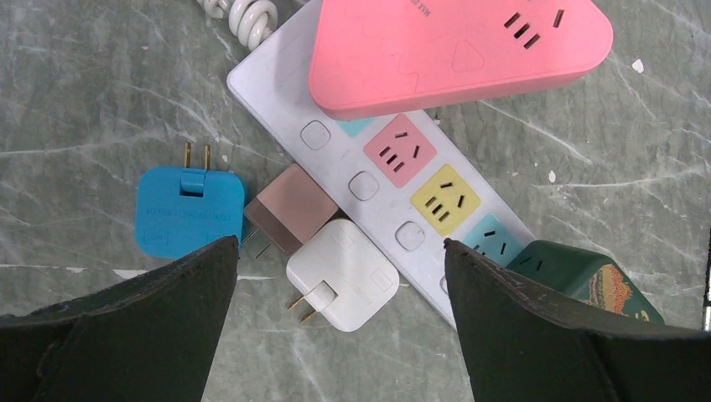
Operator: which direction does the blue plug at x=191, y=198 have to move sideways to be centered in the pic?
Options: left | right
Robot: right
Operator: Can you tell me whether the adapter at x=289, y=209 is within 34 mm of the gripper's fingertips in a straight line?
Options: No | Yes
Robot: No
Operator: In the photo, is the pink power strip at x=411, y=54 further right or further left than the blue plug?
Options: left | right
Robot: right
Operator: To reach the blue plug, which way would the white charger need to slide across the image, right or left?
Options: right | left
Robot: left
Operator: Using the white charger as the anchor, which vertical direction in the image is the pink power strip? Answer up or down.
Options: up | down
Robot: up
